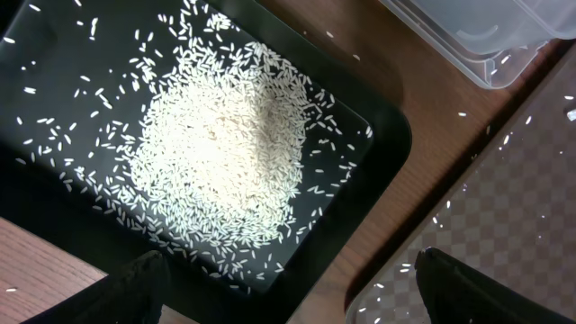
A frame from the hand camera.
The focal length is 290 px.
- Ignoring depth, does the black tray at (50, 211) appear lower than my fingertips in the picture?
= no
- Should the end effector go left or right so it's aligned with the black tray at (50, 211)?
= left
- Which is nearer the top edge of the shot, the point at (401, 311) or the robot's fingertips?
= the robot's fingertips
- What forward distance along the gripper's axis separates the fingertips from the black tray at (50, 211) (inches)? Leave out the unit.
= 3.5
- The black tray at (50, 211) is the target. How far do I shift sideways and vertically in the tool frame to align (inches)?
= left: 6.3 / down: 1.7
